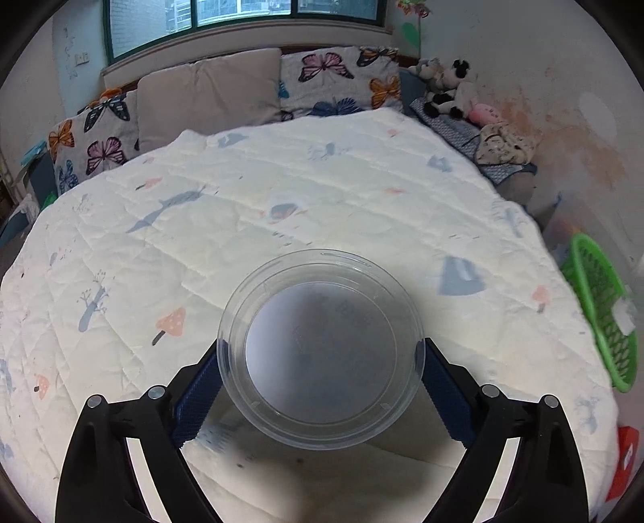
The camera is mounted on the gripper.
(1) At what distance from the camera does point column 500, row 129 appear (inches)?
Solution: approx. 26.7 in
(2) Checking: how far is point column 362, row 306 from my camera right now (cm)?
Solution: approx. 11.6 cm
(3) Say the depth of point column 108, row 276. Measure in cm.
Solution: approx. 16.1 cm
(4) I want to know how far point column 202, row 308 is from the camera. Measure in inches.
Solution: approx. 5.9 in
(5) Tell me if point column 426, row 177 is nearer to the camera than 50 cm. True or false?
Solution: true
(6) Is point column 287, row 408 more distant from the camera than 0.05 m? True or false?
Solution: true
